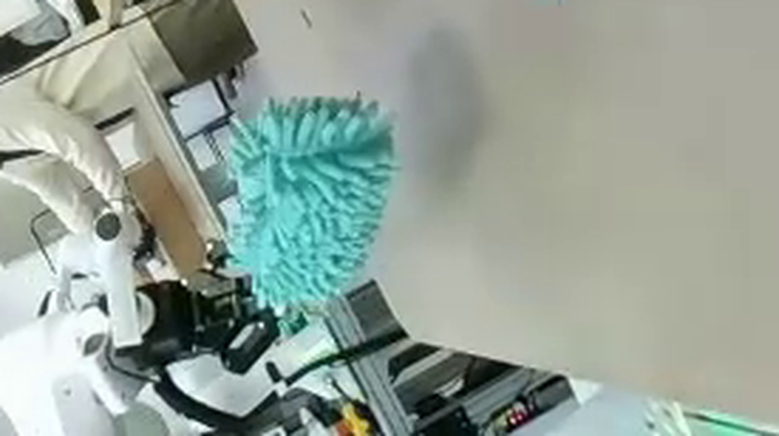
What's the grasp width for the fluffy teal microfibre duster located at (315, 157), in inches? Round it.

4 in

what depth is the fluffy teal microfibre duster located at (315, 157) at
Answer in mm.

680 mm

